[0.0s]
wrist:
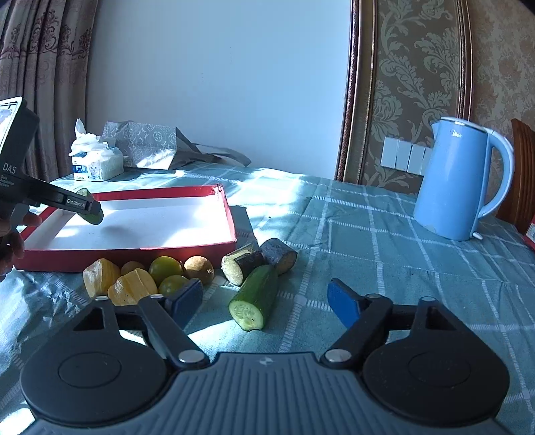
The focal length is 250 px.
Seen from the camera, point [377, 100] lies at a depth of twenty-four inches.
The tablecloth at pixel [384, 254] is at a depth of thirteen inches.
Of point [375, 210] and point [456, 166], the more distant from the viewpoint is point [375, 210].
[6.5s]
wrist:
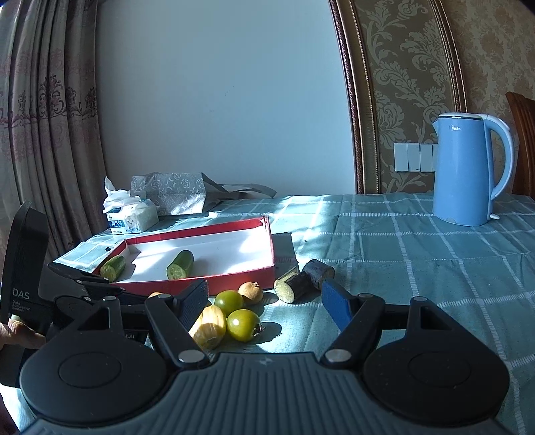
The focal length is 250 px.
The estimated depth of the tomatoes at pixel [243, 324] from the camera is nine inches.
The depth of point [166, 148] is forty inches.
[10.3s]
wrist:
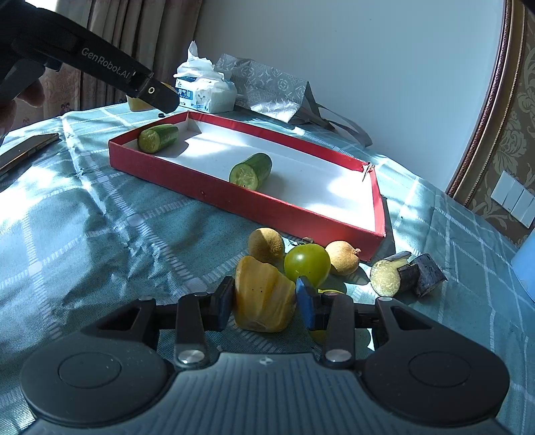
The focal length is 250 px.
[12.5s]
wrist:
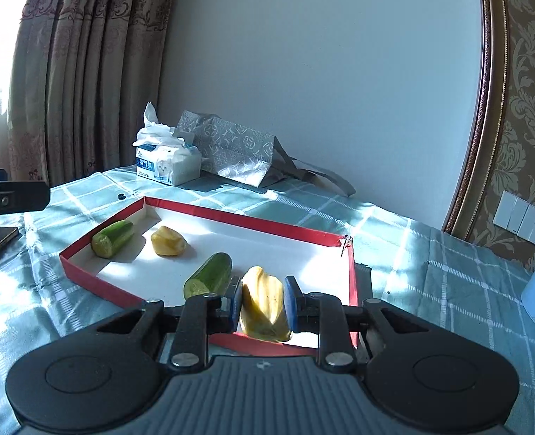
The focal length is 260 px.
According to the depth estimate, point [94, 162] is thirty-five inches from the camera.
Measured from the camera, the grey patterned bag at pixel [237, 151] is twenty-three inches away.
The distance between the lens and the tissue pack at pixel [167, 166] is twenty inches.
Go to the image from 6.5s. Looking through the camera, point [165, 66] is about thirty-five inches away.
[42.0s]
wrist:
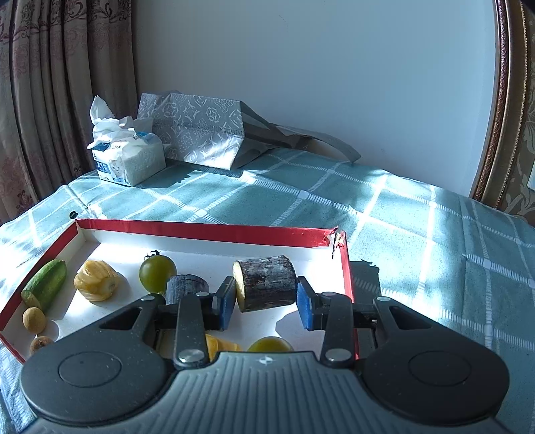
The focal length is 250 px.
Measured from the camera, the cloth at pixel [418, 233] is eleven inches away.
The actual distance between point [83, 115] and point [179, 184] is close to twenty-eight inches.
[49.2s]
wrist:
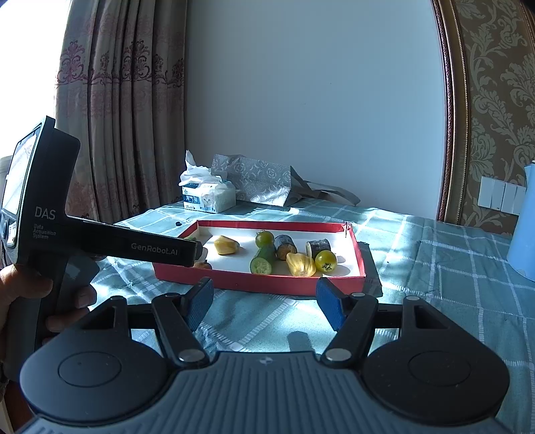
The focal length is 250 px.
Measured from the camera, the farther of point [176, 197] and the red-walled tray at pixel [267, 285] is point [176, 197].
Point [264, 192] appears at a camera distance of twenty-eight inches.
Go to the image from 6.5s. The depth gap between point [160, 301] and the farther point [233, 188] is twenty-nine inches.
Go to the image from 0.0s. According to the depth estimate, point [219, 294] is ten inches from the camera.
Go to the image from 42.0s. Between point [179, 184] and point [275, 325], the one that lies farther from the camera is point [179, 184].
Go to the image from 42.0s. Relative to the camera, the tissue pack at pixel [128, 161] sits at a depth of fifteen inches.
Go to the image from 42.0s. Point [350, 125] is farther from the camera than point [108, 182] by five inches.
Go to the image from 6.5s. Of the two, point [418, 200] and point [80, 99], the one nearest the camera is point [418, 200].
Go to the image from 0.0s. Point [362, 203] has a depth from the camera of twenty inches.
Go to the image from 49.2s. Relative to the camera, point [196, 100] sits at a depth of forty-seven inches.
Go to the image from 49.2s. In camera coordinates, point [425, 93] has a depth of twenty-four inches.
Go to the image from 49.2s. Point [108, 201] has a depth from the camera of thirty-eight inches.
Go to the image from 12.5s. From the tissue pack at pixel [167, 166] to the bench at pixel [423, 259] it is twenty-one inches.
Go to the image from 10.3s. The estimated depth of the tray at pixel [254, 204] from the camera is nine inches.
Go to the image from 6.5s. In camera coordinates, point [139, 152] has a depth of forty-three inches.
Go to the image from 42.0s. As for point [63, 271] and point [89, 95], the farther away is point [89, 95].
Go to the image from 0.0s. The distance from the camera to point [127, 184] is twenty-one inches.
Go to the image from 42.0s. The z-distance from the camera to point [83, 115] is twenty-seven inches.
